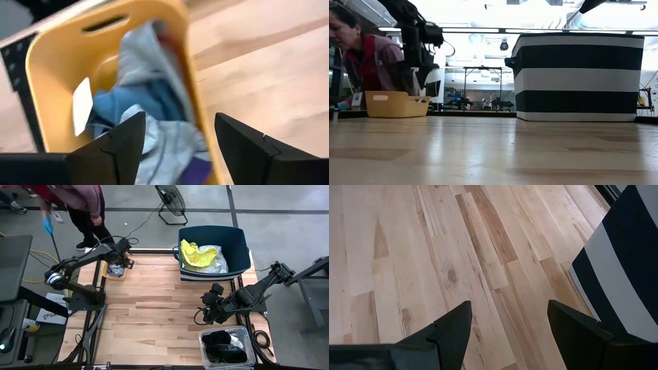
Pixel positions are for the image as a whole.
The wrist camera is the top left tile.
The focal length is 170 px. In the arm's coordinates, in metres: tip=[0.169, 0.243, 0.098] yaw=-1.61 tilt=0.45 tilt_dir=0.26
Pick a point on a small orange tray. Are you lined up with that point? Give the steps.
Small orange tray: pixel (56, 61)
Going straight down, the gripper lands at: (184, 117)
Offset right in the picture ~ -0.131 m
Offset up in the picture ~ 0.059 m
Picture right, in the arm's axes = (cos(yaw), sin(yaw)) = (cos(-1.61), sin(-1.61)) = (-0.039, -0.999)
Picture up, in the arm's axes = (-sin(yaw), cos(yaw)) = (0.999, -0.039)
Move = offset right * picture right + offset up * picture up = -0.131 * (-0.039, -0.999) + 0.059 * (0.999, -0.039) = (0.064, 0.129) m
New position = tip + move = (0.169, 0.243) + (0.064, 0.129) = (0.233, 0.372) m
Distance to move = sqrt(0.064**2 + 0.129**2) = 0.144 m
Lined up (within 0.02 m)? 0.144 >= 0.02, so no
